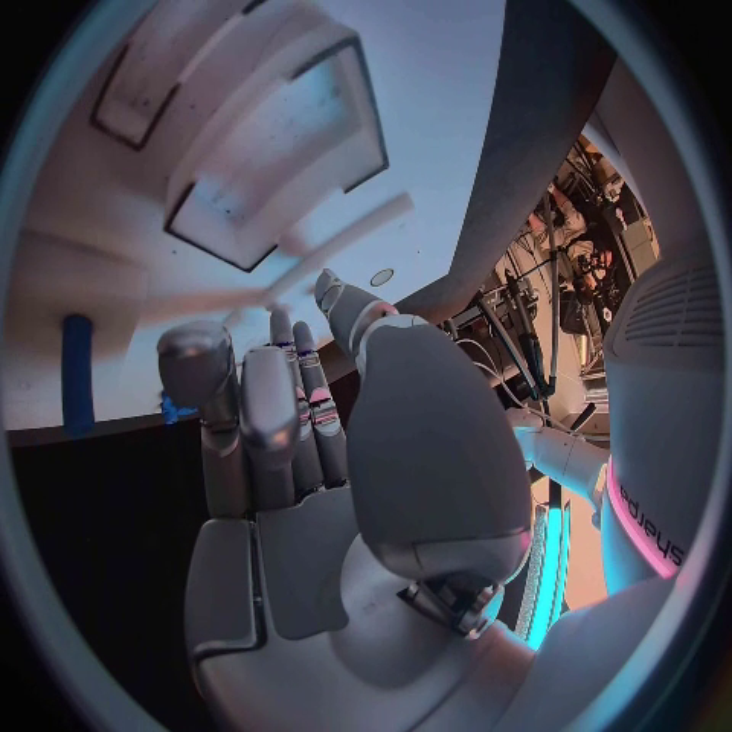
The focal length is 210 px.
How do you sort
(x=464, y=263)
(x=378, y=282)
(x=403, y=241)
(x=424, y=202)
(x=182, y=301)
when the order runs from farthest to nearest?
(x=464, y=263) > (x=378, y=282) > (x=403, y=241) > (x=424, y=202) > (x=182, y=301)

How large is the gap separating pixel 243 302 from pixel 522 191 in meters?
0.25

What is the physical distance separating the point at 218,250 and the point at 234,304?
68 mm

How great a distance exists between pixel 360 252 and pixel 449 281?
0.716ft

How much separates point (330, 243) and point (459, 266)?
21.3cm

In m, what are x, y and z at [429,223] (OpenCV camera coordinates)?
(0.051, -0.085, 0.135)

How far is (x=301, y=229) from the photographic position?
0.10 metres

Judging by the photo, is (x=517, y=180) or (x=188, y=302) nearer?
(x=188, y=302)

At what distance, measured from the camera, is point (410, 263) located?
17.9 cm

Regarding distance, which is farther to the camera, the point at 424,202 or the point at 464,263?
the point at 464,263

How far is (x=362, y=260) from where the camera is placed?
135mm

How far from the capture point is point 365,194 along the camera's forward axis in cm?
9.1

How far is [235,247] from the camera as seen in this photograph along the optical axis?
0.209ft

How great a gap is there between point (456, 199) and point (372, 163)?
9.8 cm

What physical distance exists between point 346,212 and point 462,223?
0.383ft

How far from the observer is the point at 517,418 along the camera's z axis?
40.6 centimetres

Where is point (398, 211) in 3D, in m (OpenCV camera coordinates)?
(0.022, -0.072, 0.106)

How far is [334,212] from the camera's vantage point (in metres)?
0.10

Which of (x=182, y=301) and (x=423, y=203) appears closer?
(x=182, y=301)

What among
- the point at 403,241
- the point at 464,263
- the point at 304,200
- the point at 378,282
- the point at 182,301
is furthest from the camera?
the point at 464,263

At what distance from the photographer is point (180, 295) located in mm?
85

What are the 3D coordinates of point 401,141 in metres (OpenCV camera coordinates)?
(0.018, -0.079, 0.069)

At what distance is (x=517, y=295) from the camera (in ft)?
1.82
